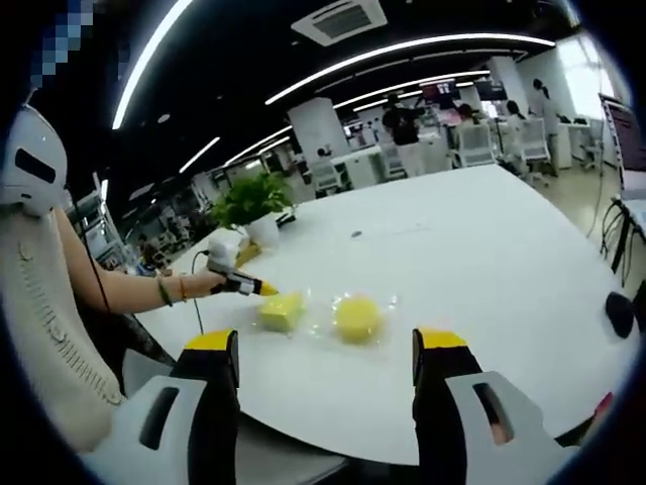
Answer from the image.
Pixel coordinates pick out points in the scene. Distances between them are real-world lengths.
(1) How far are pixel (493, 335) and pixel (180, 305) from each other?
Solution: 3.3 ft
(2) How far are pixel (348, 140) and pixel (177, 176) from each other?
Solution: 15.4 ft
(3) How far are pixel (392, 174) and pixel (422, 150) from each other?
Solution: 2.1 ft
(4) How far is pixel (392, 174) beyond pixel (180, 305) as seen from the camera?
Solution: 7.8 ft
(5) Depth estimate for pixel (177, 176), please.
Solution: 14.3 ft
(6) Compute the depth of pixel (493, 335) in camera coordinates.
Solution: 0.7 ft
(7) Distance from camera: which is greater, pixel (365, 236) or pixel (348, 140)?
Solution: pixel (348, 140)
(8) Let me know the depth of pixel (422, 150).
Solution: 8.5 ft
